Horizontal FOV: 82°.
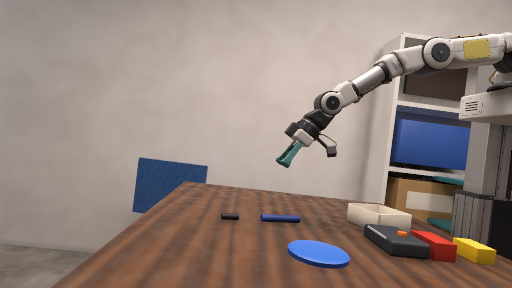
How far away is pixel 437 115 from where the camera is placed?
227.4 centimetres

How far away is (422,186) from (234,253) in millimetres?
1958

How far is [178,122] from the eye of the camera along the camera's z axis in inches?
89.53

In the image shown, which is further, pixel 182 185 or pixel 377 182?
pixel 377 182

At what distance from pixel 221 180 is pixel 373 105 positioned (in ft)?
4.42

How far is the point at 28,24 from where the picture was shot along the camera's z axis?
2194mm

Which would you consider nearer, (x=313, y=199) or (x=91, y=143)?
(x=313, y=199)

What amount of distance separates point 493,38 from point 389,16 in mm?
1801

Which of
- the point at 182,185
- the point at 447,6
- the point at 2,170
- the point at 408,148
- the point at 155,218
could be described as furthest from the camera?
the point at 447,6

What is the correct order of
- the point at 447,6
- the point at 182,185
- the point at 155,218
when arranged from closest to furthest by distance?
1. the point at 155,218
2. the point at 182,185
3. the point at 447,6

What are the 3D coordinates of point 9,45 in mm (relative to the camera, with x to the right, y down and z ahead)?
(-1828, -730, 2187)

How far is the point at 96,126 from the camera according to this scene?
223.5 cm

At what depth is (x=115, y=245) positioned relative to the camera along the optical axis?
0.51 meters

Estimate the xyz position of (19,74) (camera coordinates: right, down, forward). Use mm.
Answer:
(-1759, -517, 2195)

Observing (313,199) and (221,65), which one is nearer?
(313,199)

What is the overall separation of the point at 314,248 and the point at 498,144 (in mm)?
855

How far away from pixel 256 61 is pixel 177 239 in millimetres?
1929

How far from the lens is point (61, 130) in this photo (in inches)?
87.36

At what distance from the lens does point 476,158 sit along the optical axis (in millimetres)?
1044

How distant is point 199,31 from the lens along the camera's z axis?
89.58 inches

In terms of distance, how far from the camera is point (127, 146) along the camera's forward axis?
2252 mm

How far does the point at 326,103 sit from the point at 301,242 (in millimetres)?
348

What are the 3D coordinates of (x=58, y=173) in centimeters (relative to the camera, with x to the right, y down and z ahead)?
(-148.7, 22.2, 222.2)
